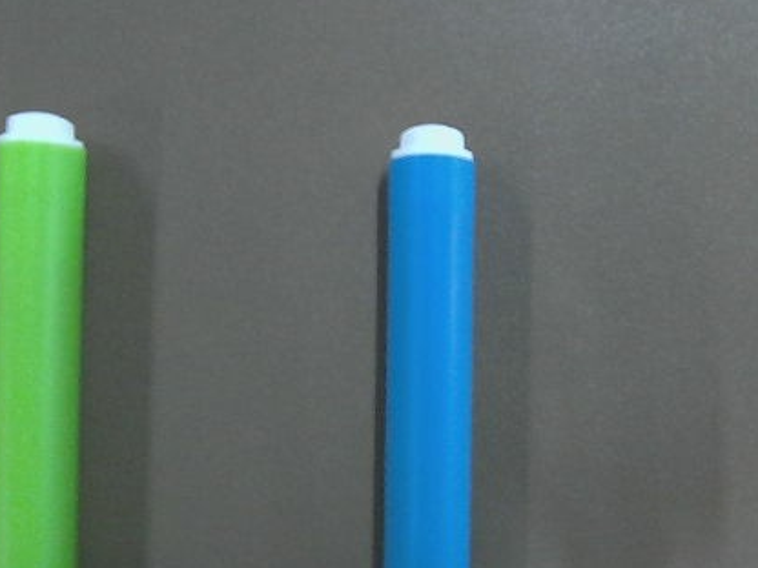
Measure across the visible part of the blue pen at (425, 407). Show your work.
Real size ≈ 1.5 cm
Opposite edges: (387, 407), (471, 408)
Size in pixels = √((471 − 387)² + (408 − 407)²) = 84 px
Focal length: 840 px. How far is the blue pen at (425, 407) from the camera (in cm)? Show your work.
Distance = focal length × real size / size in pixels = 840 × 1.5 / 84 = 15.0 cm
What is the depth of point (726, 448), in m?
0.161
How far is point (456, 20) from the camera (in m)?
0.164
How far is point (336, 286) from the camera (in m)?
0.161
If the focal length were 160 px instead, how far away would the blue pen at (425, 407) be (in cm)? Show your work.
Distance = focal length × real size / size in pixels = 160 × 1.5 / 84 = 2.9 cm
